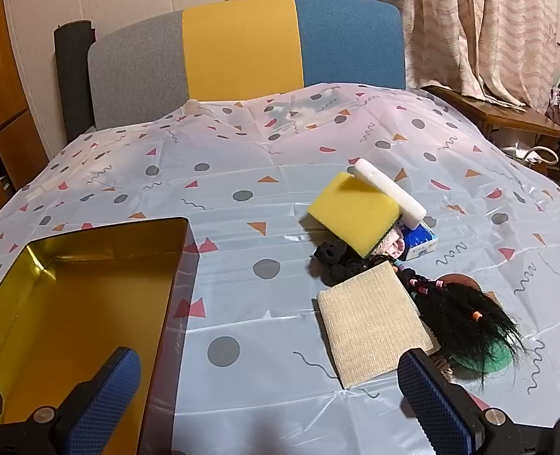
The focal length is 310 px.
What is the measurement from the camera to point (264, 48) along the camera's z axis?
881mm

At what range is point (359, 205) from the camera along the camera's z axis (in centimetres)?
33.8

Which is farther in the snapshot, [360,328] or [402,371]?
[360,328]

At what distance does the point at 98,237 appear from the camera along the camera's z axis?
35.5cm

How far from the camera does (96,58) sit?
2.799 feet

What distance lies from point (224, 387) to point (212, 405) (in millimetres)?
19

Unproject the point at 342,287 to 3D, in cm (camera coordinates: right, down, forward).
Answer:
(6.2, 5.7, 29.4)

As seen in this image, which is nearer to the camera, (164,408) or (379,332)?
(164,408)

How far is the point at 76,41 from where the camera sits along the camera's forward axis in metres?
0.85

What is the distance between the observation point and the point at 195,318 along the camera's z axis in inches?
11.57

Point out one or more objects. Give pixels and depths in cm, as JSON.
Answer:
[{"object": "yellow sponge", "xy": [354, 211], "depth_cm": 33.9}, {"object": "white bar", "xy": [388, 190], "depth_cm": 32.0}, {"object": "black scrunchie", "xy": [331, 259], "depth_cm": 31.2}]

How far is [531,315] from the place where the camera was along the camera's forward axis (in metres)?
0.27

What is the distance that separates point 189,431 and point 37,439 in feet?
0.64

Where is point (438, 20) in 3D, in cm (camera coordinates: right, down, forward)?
(59.3, -79.3, 85.0)

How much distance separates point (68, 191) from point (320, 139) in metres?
0.56

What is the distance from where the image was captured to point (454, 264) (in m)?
0.34

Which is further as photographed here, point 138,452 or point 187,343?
point 187,343

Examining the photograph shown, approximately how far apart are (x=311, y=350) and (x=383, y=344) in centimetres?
6.6
